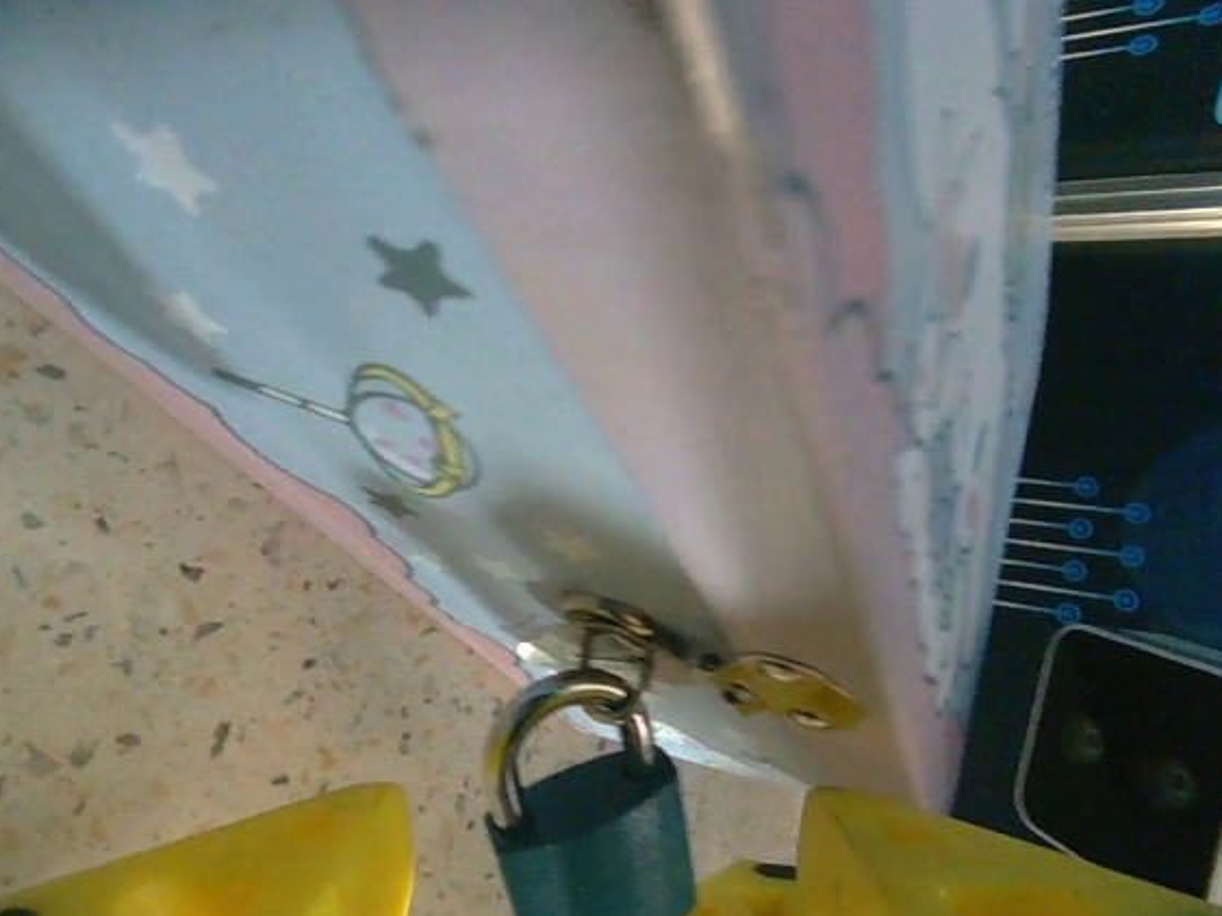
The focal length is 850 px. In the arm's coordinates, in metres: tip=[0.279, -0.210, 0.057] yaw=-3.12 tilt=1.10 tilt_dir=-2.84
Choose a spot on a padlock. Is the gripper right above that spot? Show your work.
Padlock: at (597, 854)
Spot straight below the gripper: (301, 733)
Gap right in the picture: about 0.009 m
Gap up in the picture: about -0.011 m
Picture right, in the arm's axes = (cos(yaw), sin(yaw)) = (cos(-3.12), sin(-3.12)) = (-1.000, -0.022)
Picture up, in the arm's axes = (-sin(yaw), cos(yaw)) = (0.022, -1.000)
Move = gap right * picture right + gap up * picture up = 0.009 * (-1.000, -0.022) + (-0.011) * (0.022, -1.000) = (-0.009, 0.011) m
New position = tip + move = (0.279, -0.210) + (-0.009, 0.011) = (0.270, -0.199) m
Distance to move = sqrt((-0.009)^2 + 0.011^2) = 0.014 m
Lined up (within 0.02 m)? 0.014 < 0.02, so yes
